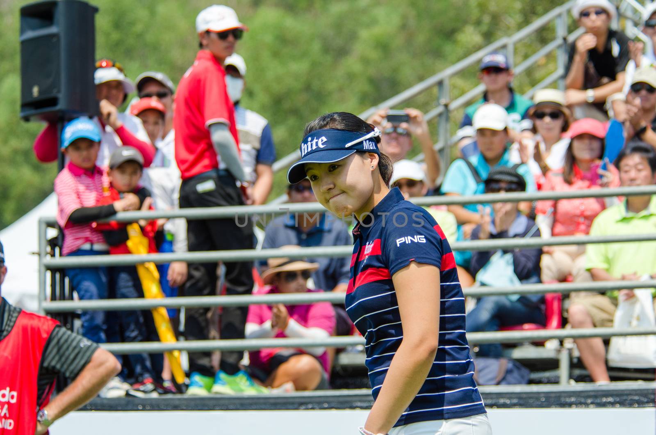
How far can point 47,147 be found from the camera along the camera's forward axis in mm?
12437

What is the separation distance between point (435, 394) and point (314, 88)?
67.7 m

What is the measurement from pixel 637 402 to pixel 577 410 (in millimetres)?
391

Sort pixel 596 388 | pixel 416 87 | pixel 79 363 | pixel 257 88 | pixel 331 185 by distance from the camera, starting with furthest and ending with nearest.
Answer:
pixel 257 88 > pixel 416 87 > pixel 596 388 > pixel 79 363 > pixel 331 185

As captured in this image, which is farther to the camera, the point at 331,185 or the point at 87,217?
the point at 87,217

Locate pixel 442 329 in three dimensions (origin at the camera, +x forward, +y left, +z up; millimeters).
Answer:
(5176, -335, -327)

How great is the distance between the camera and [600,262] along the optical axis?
1120cm

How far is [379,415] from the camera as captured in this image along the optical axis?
497 centimetres

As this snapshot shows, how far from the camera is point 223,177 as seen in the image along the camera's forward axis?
1134 cm

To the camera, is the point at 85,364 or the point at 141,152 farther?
the point at 141,152

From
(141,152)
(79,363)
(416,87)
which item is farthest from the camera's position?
(416,87)

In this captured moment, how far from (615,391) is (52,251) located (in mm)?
3696

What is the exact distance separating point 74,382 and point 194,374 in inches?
145

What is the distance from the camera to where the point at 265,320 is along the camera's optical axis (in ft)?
38.8

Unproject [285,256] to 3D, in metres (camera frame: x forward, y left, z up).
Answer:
(10.47, 0.25, -0.23)

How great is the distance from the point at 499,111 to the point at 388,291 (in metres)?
8.39

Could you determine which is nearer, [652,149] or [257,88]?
[652,149]

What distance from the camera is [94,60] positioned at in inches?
464

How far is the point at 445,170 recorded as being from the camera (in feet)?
54.5

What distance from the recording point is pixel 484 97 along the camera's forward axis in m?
16.0

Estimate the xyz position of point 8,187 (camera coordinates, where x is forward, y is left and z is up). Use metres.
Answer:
(75.94, 13.72, 1.29)

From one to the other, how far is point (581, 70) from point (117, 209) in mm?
6160

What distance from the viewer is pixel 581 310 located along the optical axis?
1073cm
